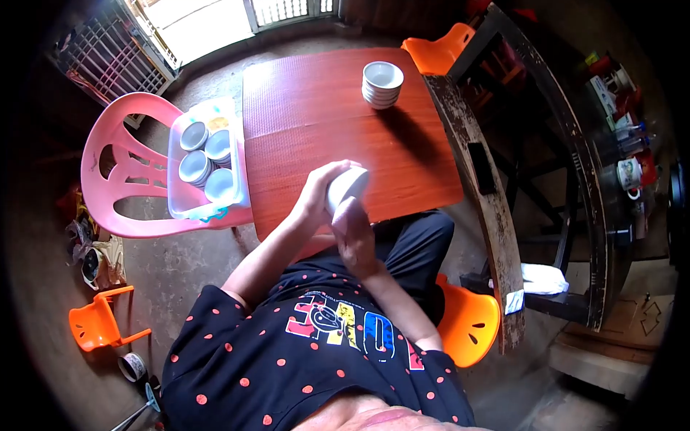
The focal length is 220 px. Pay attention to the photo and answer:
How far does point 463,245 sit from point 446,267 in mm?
161

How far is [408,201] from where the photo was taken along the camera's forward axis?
0.559 metres

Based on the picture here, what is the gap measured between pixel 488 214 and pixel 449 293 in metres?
0.351

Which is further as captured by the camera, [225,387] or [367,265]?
[367,265]

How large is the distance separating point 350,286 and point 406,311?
129 mm

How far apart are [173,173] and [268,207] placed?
31.7 centimetres

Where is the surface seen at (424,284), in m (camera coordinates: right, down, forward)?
(0.199, 0.173, 0.514)

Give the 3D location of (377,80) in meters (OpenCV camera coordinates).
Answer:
(0.082, -0.334, 0.477)

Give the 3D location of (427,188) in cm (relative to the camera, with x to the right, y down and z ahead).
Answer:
(22.1, -7.2, 57.0)

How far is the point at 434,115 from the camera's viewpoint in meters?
0.600

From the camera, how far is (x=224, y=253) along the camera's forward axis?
1.050 metres

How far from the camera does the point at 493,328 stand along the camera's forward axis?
0.581 metres

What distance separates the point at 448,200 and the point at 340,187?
1.250ft

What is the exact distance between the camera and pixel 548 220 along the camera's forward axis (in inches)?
39.01

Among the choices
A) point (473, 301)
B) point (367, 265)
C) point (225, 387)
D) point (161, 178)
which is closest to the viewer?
point (225, 387)

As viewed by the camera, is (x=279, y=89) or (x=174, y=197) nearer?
(x=174, y=197)

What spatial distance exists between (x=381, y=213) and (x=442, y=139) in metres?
0.305

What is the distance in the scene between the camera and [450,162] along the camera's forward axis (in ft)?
1.938

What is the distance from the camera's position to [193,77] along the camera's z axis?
3.690 ft

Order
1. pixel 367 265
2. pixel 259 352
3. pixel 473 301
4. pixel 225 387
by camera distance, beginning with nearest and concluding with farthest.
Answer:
pixel 225 387, pixel 259 352, pixel 367 265, pixel 473 301

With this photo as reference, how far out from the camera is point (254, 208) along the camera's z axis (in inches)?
21.10

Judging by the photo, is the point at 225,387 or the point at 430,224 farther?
the point at 430,224

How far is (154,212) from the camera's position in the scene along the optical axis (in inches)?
40.30
